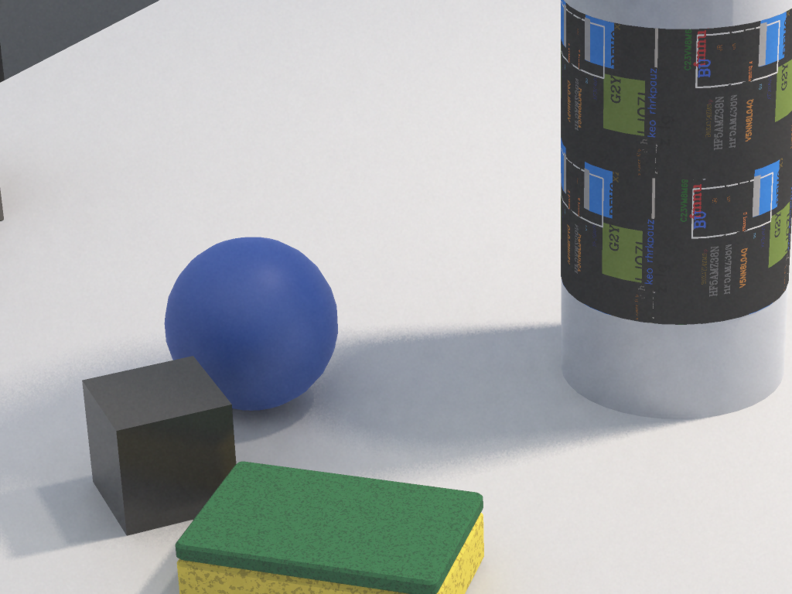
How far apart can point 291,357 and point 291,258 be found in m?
0.038

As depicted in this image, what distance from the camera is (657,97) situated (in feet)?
2.527

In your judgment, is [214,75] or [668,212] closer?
[668,212]

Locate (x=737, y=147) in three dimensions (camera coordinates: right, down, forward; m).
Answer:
(0.123, -0.054, 0.780)

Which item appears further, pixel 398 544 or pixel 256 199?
pixel 256 199

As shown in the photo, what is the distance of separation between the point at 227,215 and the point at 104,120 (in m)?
0.151

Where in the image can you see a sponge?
(329, 536)

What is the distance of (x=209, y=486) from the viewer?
76.7cm

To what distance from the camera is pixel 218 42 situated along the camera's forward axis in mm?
1247

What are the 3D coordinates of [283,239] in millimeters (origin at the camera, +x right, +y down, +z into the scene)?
(-51, -26, 990)

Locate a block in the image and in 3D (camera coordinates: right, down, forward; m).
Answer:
[158, 442], at (-0.082, 0.050, 0.751)

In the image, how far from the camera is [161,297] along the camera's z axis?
0.938 meters

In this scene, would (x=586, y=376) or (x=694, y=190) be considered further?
(x=586, y=376)

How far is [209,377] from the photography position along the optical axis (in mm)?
777

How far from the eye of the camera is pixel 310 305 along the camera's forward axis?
81.3 centimetres

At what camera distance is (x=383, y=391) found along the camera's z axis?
852 millimetres

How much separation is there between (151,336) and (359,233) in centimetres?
13.2

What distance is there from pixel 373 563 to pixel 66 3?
3.091 m

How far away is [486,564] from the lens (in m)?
0.736
